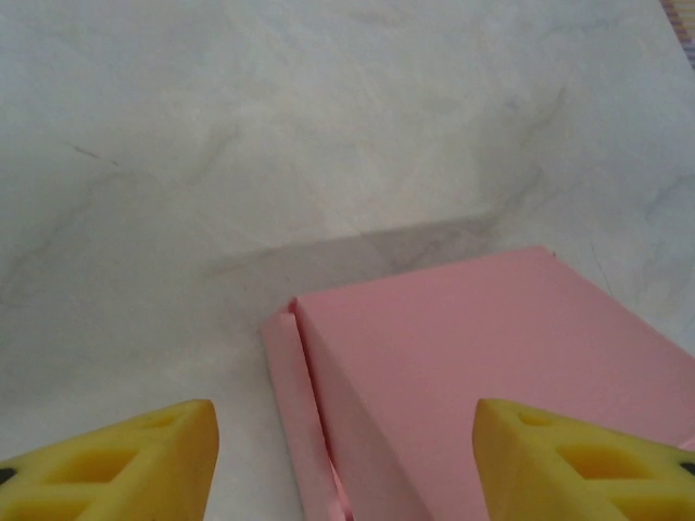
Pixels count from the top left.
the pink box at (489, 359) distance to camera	154 millimeters
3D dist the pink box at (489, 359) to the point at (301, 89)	172 millimeters
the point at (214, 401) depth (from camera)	177 millimeters
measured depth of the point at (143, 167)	189 millimeters
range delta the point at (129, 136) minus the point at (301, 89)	-46 millimeters
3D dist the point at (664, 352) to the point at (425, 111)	184 millimeters
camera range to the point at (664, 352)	176 millimeters
